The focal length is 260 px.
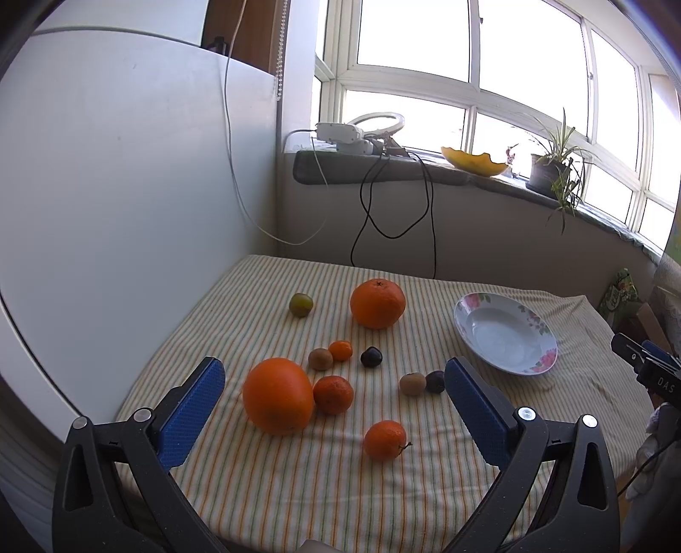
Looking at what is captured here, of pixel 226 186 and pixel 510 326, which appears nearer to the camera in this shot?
pixel 510 326

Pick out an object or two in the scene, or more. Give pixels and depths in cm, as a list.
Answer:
- flowered white plate (505,333): 33.3 cm
- white panel (128,192): 19.9 cm
- green fruit (301,304): 35.4 cm

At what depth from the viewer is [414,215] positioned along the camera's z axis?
23.48 inches

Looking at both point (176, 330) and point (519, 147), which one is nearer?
point (176, 330)

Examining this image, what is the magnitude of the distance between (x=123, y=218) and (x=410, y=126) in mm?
1337

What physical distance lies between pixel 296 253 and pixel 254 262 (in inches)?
8.86

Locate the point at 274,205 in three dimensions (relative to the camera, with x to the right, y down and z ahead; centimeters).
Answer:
(-15.4, -19.3, 62.9)

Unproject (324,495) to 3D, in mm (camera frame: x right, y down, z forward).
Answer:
(-9, 173, 160)

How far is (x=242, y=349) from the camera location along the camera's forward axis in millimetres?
297

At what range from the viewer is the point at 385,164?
1.808ft

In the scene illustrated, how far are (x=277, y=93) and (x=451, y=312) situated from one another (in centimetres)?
59.8

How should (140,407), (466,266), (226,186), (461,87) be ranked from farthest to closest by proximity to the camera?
(461,87), (466,266), (226,186), (140,407)

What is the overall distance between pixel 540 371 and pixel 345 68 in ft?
4.599

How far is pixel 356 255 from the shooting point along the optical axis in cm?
67.2

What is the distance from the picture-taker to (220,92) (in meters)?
0.301

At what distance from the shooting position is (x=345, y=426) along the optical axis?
0.730ft

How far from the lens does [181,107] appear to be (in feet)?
0.775

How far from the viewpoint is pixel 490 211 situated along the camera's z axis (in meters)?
0.557
